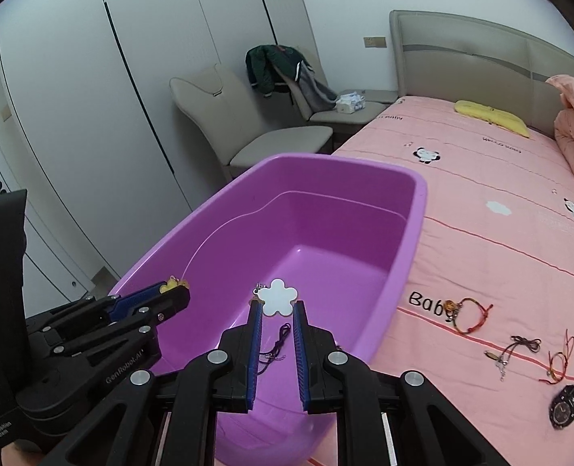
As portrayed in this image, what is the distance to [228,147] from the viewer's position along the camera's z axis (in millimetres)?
1049

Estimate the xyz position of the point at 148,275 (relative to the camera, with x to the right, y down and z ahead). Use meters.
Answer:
(-0.159, 0.047, 0.250)

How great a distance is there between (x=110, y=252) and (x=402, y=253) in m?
1.16

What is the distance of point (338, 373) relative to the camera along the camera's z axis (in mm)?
68

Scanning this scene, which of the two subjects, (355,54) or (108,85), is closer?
(108,85)

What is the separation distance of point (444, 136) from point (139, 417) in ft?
3.57

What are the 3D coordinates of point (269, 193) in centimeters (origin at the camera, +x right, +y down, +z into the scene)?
(-2.8, -6.4, 39.7)

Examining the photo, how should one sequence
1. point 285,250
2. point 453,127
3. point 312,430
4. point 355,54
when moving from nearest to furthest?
point 312,430
point 285,250
point 453,127
point 355,54

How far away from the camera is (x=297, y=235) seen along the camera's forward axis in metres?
0.47

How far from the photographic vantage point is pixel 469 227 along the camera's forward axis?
43.0cm

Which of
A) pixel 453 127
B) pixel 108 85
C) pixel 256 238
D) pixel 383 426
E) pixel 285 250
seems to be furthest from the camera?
pixel 453 127

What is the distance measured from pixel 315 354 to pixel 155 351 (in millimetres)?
83

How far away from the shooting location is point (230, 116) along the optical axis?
1.05 metres

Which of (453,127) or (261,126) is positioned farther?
(261,126)

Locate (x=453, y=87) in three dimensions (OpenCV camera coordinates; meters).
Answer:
(1.040, -0.929, 1.085)

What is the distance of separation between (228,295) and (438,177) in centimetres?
60.9

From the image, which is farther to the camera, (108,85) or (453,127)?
(453,127)

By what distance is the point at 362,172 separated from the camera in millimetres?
329

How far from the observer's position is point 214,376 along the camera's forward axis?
65mm

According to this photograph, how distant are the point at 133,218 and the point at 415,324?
1.14m

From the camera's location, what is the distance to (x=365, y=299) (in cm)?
36.4

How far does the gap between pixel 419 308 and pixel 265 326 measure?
0.791 ft

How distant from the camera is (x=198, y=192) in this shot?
1.23 metres
